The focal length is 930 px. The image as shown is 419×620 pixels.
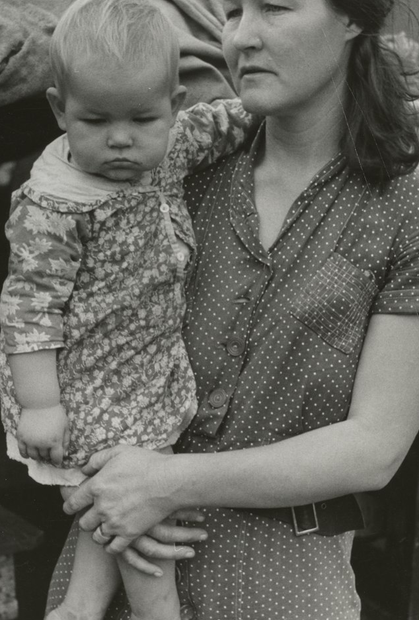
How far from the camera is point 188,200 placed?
1.75 metres

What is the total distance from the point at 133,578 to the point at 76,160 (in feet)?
2.39

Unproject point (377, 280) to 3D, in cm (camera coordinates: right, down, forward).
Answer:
(28, -5, 157)

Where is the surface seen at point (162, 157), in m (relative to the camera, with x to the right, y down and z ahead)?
(-0.08, -0.26, 1.60)

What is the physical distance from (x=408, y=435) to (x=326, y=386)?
16 cm

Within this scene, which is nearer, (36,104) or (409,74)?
(409,74)

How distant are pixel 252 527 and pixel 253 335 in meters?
0.34

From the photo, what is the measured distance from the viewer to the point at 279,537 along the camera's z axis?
5.40ft

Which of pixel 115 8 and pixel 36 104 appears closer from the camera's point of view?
pixel 115 8

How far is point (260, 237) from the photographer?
1.66 metres

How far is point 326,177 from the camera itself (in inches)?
64.1

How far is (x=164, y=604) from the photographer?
1611 millimetres

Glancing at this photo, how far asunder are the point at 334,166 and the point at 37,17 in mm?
836

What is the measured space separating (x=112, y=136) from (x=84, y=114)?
0.06 meters

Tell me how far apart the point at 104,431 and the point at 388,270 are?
561 millimetres

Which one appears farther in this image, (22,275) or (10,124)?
(10,124)

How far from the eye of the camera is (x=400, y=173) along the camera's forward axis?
5.23ft

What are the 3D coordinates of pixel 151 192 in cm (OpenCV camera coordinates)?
(-10, -21, 163)

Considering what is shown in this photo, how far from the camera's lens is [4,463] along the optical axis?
404 centimetres

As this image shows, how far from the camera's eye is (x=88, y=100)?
1510 mm

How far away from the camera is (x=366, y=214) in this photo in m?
1.59
